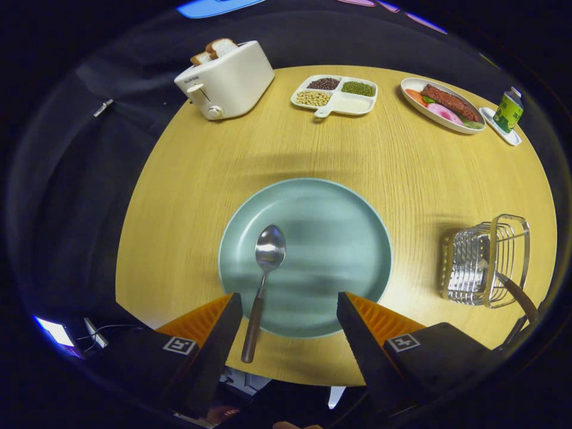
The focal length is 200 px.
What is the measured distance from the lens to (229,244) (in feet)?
0.771

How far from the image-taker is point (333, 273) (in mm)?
209

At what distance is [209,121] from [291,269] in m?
0.413

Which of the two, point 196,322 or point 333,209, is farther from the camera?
point 333,209

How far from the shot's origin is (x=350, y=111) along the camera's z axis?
27.5 cm

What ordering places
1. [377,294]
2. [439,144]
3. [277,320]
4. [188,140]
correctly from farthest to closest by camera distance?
[188,140] → [439,144] → [277,320] → [377,294]

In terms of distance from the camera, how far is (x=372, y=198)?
0.763ft

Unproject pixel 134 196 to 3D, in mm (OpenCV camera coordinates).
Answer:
(-373, -55, 373)

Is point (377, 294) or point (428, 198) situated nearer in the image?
point (377, 294)

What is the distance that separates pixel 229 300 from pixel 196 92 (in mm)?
385

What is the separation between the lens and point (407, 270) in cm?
19.1

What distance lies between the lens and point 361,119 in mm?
281

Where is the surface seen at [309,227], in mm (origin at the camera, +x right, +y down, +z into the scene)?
(28, 18, 235)

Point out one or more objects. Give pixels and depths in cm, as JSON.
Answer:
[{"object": "spoon", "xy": [264, 280], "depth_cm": 22.3}, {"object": "wooden table", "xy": [417, 173], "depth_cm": 22.5}, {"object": "teal plate", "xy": [333, 238], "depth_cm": 22.3}]

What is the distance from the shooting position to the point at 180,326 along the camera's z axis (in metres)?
0.084

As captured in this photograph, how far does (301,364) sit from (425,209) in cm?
28.3

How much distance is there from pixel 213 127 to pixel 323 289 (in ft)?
1.363

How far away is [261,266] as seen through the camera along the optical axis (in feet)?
0.756
